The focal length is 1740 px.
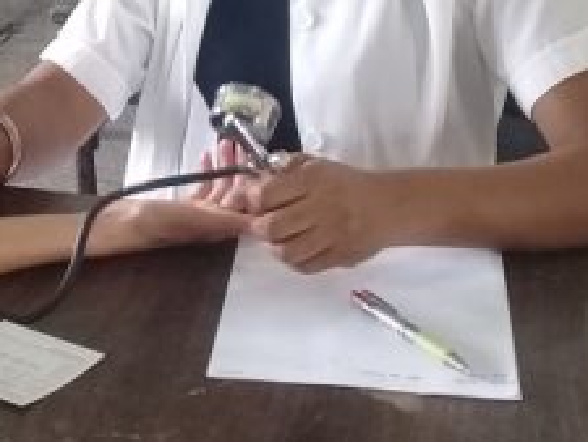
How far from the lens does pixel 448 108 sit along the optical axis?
160 centimetres

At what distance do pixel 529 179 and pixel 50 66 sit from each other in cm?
51

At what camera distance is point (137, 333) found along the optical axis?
1.23 m

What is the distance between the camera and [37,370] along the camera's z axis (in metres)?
1.17

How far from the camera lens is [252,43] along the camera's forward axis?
5.36 feet

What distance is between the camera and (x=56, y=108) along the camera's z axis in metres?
1.63

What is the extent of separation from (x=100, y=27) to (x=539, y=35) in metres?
0.43

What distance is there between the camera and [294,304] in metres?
1.28

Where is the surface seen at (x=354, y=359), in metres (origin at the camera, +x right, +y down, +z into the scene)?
(0.04, 0.09, 1.20)

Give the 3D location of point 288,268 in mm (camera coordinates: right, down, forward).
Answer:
(-5, 35, 1338)

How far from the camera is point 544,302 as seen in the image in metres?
1.31

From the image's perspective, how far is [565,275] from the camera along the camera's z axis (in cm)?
136

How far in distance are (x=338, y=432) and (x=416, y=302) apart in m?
0.22

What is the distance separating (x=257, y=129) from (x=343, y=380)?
0.39 m

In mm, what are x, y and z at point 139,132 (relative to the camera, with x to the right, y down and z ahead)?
(-149, -86, 1690)

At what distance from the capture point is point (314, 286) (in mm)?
1318
